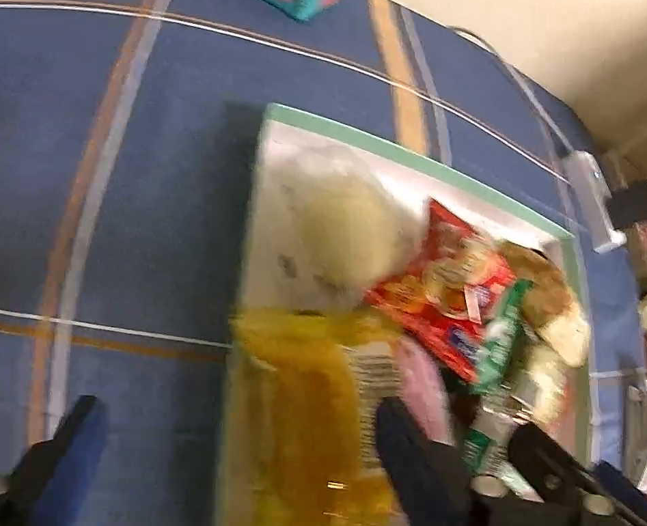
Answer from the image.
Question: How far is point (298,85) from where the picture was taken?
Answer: Approximately 11.0 in.

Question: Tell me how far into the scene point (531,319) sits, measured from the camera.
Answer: I'd say 9.5 in.

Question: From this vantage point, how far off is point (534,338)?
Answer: It's 9.2 in away.

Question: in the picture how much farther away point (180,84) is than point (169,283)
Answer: About 1.7 in.

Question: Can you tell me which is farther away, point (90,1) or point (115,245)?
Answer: Point (90,1) is further.

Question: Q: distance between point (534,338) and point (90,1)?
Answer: About 15.0 in apart.

